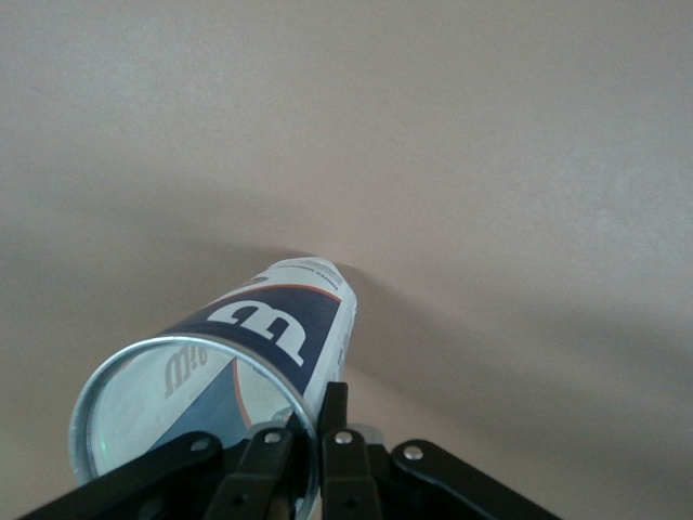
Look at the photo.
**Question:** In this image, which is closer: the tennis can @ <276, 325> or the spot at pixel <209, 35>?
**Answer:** The closer one is the tennis can @ <276, 325>.

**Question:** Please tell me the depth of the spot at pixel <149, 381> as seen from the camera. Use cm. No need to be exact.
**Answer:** Looks like 15 centimetres.

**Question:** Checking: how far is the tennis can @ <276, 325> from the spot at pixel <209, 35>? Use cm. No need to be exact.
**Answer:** That's roughly 27 centimetres.

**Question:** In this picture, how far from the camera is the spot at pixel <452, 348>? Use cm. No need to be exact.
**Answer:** Around 34 centimetres.

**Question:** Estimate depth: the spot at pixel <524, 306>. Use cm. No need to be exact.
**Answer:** The camera is 33 centimetres from the spot at pixel <524, 306>.

